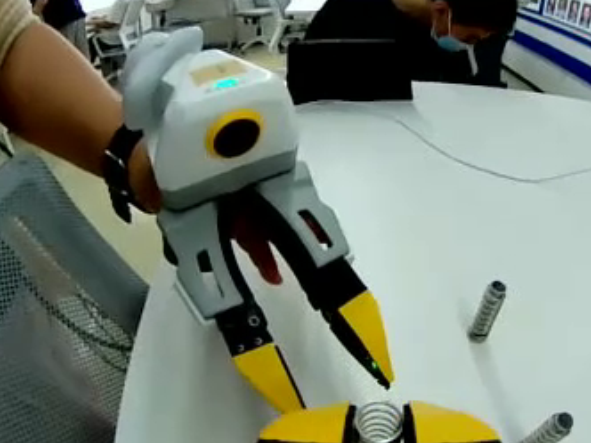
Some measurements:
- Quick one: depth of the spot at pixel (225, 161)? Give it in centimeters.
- Approximately 17.4 cm
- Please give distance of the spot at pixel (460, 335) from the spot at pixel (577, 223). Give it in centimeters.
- Approximately 23.5 cm
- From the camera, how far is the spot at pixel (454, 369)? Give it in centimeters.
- Approximately 23.4 cm
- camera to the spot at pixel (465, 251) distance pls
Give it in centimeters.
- Approximately 32.7 cm
